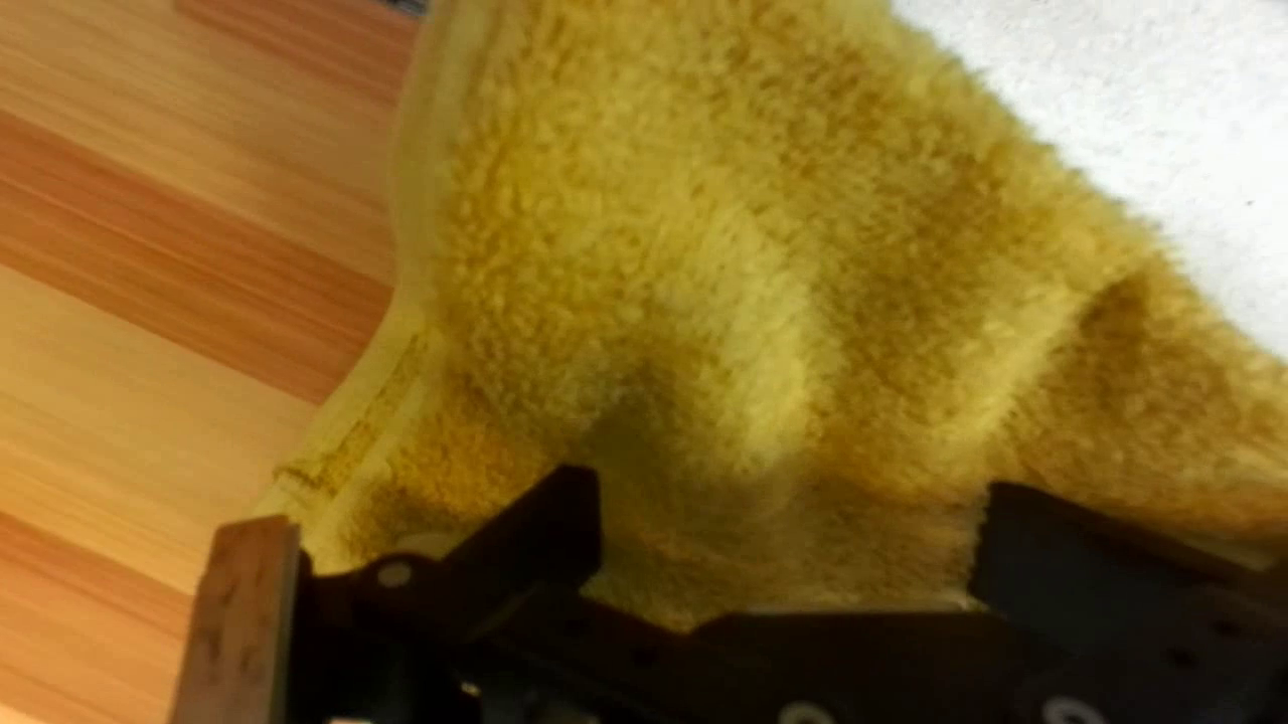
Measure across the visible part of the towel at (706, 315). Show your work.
True span ≈ 13.7 cm
Opposite edges: (385, 315), (1221, 315)
Apparent span = 1221 − 385 = 836 px
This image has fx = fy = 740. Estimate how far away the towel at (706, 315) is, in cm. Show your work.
Depth = focal length × true span ÷ apparent span = 740 × 13.7 ÷ 836 = 12.1 cm
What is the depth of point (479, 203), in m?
0.120
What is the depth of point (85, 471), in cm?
15.9
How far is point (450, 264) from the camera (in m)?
0.125
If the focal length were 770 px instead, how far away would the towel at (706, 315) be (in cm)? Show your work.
Depth = focal length × true span ÷ apparent span = 770 × 13.7 ÷ 836 = 12.6 cm
